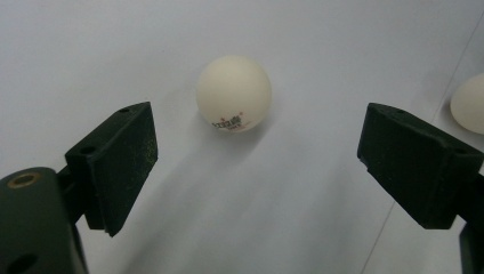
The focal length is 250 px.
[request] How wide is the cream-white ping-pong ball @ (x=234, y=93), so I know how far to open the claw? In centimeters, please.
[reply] Somewhere near 3.6 cm.
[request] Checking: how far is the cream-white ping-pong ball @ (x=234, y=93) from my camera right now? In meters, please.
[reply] Estimated at 0.113 m.
